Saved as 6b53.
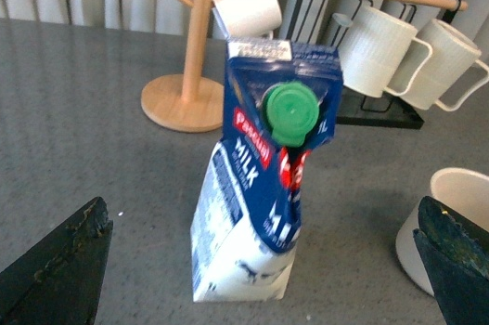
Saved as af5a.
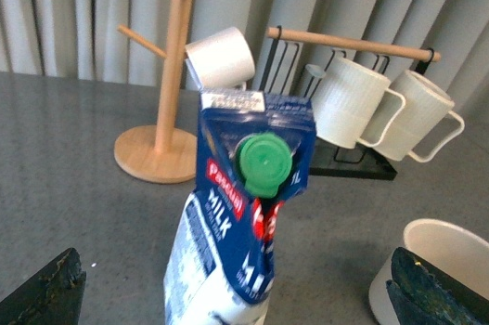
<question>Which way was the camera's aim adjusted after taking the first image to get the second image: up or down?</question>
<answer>up</answer>
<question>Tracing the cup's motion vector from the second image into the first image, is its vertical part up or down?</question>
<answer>up</answer>
